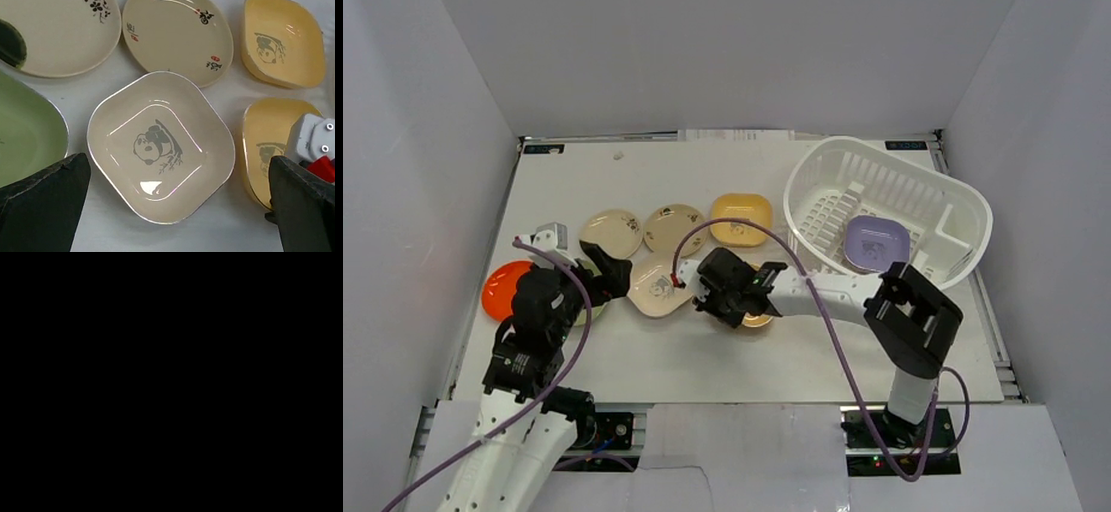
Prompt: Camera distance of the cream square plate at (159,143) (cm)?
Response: roughly 37.5 cm

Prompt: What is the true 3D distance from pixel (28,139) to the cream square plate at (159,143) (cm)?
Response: roughly 13.4 cm

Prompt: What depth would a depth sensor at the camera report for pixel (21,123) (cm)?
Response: roughly 32.7 cm

